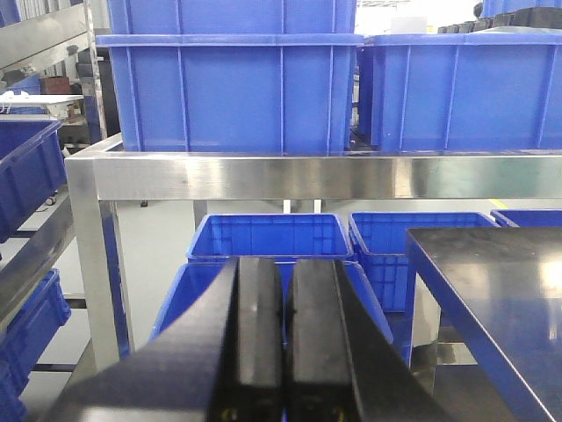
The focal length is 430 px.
Between point (218, 387) and point (53, 304), what's closest to the camera?
A: point (218, 387)
B: point (53, 304)
A: point (218, 387)
Between point (503, 258) and point (262, 328), what's closest to the camera?
A: point (503, 258)
B: point (262, 328)
B: point (262, 328)
Between point (386, 380) and point (289, 287), what's closest to the camera?
A: point (289, 287)
B: point (386, 380)
B: point (386, 380)
Where along the depth axis is point (506, 267), counting from the camera?
A: 504 millimeters
B: 748 millimeters
A: 504 millimeters
Find the real distance, not the image one, between point (506, 267) and point (503, 258).
25 millimeters
